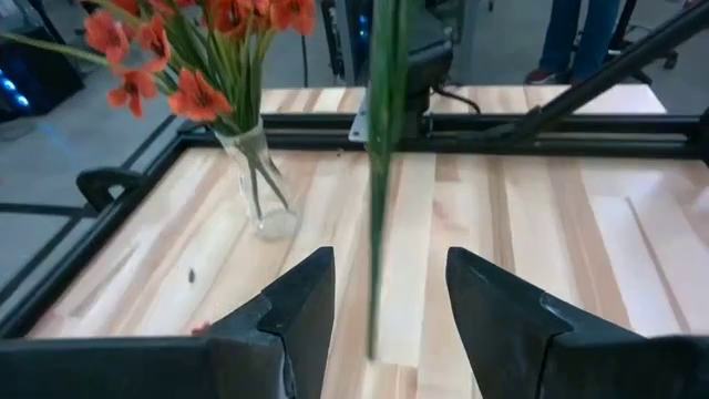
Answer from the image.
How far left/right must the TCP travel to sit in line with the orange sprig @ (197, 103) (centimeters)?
10.9 cm to the left.
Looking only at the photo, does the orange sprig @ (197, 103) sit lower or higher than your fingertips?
Higher.
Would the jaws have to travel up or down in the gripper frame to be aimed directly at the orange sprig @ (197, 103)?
Up.
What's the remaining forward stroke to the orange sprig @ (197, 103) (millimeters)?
130 mm.
